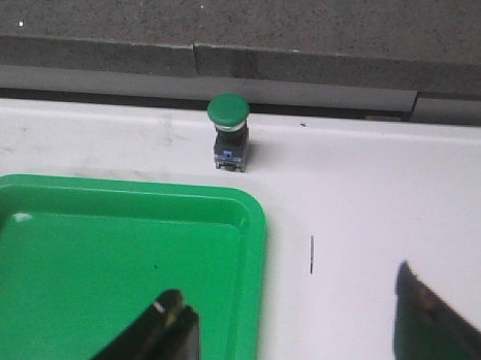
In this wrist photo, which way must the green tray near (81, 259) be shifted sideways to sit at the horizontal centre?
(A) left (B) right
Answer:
(B)
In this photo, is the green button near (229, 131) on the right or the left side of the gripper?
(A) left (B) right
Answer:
(A)
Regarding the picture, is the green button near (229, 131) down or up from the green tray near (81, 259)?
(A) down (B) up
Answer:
(B)
